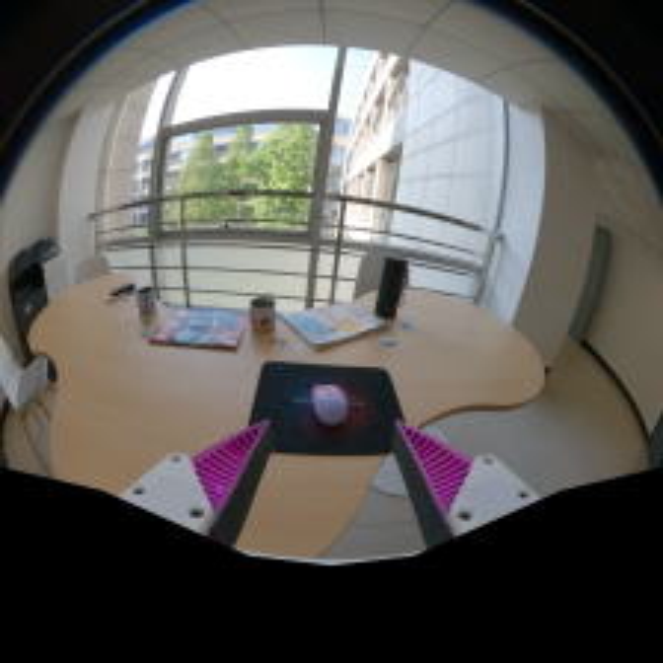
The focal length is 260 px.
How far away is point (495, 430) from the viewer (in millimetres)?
1409

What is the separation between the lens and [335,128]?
1550mm

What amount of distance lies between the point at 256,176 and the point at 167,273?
3.979 ft

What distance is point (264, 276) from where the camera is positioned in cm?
206.4

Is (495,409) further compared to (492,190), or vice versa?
(492,190)

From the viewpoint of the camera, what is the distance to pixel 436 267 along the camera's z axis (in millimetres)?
2066

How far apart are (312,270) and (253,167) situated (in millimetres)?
993

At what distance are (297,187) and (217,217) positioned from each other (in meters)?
0.691

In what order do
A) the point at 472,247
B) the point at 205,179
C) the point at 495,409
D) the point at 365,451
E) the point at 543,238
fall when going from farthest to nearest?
the point at 472,247 > the point at 205,179 > the point at 543,238 > the point at 495,409 > the point at 365,451

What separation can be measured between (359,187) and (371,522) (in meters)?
2.277

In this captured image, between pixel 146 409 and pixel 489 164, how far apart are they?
2874 mm

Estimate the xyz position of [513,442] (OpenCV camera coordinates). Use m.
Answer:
(1.234, 0.760, 1.301)

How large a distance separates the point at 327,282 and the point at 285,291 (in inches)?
14.03

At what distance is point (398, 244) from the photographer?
2.024 meters

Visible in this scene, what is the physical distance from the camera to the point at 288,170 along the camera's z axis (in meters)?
1.690

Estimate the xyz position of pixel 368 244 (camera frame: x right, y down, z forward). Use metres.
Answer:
(0.294, -0.697, 1.998)

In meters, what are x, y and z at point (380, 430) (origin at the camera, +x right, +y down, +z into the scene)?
(0.091, 0.189, 0.459)

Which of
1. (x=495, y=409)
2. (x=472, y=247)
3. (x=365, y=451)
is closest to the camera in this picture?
(x=365, y=451)

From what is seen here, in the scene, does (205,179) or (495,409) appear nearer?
(495,409)

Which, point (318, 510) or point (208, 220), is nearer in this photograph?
point (318, 510)

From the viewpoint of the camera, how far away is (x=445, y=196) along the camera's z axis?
2475mm

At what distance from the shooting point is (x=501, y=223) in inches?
69.42

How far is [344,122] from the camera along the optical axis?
159.2cm
